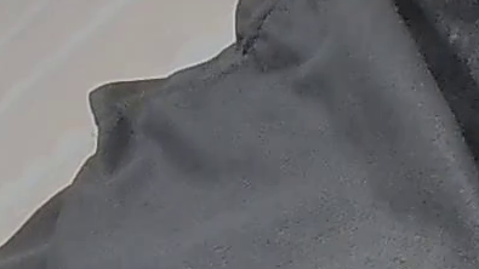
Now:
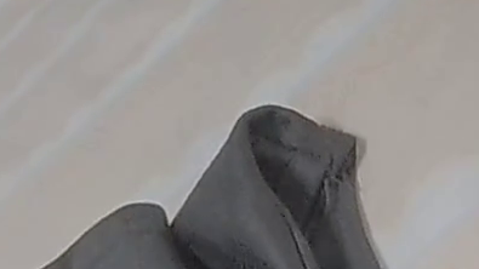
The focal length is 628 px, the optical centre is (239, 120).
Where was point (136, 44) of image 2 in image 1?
out of view
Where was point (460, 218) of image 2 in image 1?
out of view
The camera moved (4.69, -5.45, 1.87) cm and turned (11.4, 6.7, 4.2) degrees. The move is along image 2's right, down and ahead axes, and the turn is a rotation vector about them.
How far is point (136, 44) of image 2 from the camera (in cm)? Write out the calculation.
Same point in image 1: out of view, so can't triangulate
Depth by eye ≈ 28.8 cm
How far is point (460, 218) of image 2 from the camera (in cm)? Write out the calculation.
Same point in image 1: out of view, so can't triangulate
Depth by eye ≈ 14.3 cm
